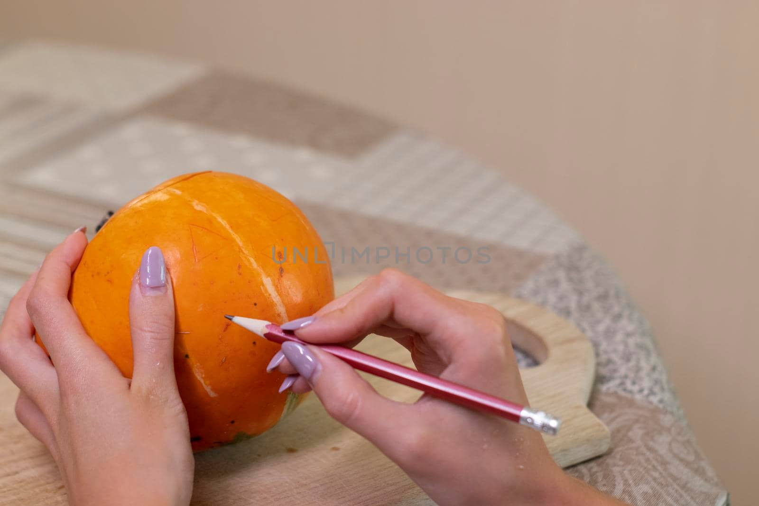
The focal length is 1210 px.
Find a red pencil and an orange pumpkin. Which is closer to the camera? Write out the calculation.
Red pencil: at (414, 379), depth: about 55.7 cm
Orange pumpkin: at (210, 288), depth: about 63.4 cm
Depths: 55.7 < 63.4
Closer: red pencil
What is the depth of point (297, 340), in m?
0.590
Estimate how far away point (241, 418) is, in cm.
66.2
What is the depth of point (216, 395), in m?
0.645
